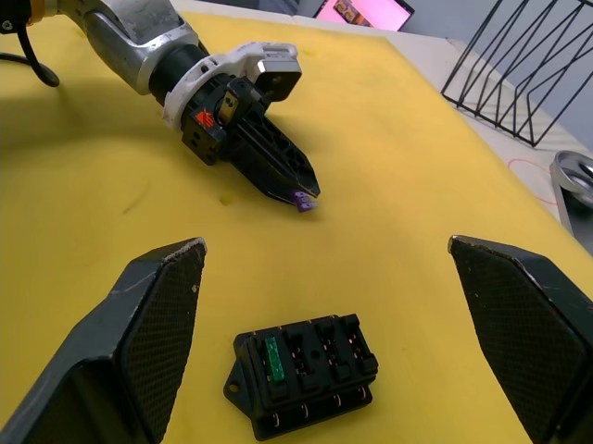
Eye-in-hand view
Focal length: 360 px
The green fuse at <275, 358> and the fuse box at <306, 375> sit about 0.6 in from each other.
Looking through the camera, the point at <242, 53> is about 10.4 in away.
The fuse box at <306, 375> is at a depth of 6.7 in.
